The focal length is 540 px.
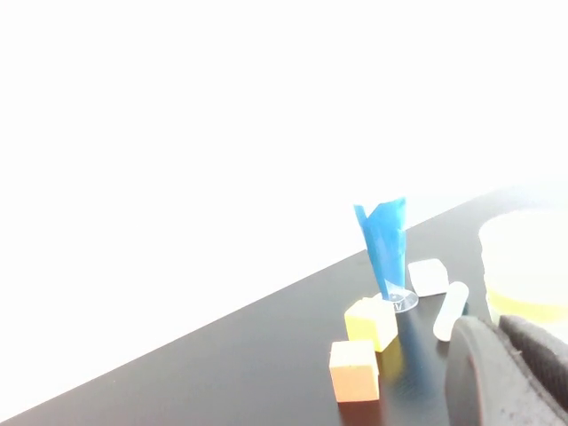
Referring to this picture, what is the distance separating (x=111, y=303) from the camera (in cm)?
60.2

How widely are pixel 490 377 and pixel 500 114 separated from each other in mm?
942

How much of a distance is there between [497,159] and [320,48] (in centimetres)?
43.1

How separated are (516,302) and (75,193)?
0.430 m

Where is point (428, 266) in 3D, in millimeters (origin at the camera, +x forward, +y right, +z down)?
(645, 169, 58)

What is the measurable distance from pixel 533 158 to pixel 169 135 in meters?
0.720

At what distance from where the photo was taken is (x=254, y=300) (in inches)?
28.06

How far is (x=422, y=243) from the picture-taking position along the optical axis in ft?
2.517

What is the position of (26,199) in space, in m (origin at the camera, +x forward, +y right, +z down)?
(0.539, -0.257, -0.019)

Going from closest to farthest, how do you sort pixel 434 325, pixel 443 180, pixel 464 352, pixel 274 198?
pixel 464 352
pixel 434 325
pixel 274 198
pixel 443 180

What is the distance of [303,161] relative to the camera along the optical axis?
2.373ft

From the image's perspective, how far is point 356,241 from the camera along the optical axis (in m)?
0.799

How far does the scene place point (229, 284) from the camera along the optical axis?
686mm

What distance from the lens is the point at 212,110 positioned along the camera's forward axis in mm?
635

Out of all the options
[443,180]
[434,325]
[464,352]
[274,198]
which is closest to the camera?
[464,352]

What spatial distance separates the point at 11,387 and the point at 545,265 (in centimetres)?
50.6

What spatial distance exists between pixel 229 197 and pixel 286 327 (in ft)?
0.570

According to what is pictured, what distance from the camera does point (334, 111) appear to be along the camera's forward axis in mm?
740

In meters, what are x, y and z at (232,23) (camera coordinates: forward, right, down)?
(0.630, -0.063, -0.226)

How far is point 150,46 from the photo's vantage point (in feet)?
1.907

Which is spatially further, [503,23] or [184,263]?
[503,23]

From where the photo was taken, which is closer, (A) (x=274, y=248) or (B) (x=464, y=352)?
(B) (x=464, y=352)

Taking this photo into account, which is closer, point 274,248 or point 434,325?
point 434,325
